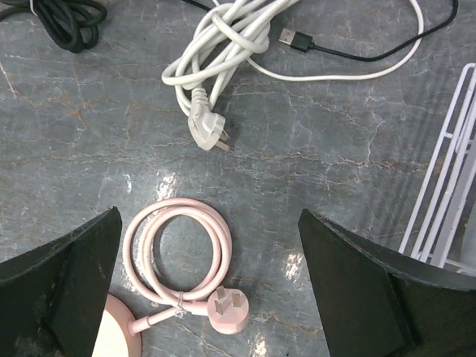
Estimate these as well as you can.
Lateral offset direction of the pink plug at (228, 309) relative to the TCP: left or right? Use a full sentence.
To line up with the pink plug at (228, 309), the gripper must shift right.

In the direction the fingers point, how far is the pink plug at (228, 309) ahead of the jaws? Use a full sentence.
The axial distance from the jaws to the pink plug at (228, 309) is 0.6 centimeters.

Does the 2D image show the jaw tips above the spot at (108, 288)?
Yes.

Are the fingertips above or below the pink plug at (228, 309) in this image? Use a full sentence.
In the image, the fingertips are above the pink plug at (228, 309).

